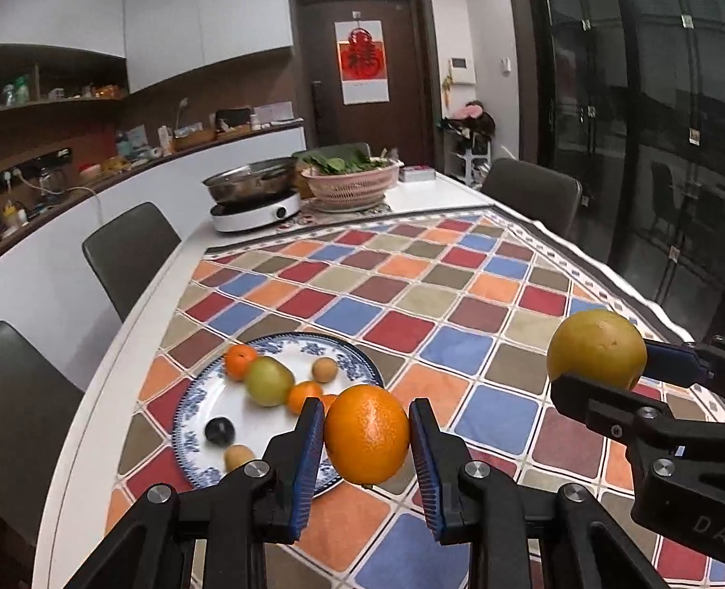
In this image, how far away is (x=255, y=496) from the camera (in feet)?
0.22

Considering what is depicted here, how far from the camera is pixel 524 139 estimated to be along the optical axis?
1.65m

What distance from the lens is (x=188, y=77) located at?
1482mm

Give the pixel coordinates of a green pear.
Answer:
(269, 381)

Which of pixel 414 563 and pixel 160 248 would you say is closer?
pixel 414 563

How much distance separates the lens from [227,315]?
1.552 ft

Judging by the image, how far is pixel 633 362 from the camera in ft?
0.34

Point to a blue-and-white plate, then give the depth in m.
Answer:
(354, 359), 0.344 m

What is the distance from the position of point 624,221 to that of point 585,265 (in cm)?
104.3

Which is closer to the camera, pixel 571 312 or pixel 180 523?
pixel 180 523

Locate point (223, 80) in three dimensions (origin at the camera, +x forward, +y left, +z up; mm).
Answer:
(1687, 889, 1404)

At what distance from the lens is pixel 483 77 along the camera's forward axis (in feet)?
6.04

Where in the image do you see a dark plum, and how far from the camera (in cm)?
[220,432], 26.1 cm

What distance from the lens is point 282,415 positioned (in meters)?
0.30

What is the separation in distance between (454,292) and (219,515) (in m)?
0.44

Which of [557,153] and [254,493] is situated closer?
[254,493]

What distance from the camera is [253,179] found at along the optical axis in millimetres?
724

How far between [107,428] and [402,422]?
1.260 ft

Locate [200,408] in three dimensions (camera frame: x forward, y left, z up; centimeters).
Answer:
(30.5, 17.2, -11.7)

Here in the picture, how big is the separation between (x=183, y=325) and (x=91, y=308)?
81.5 cm
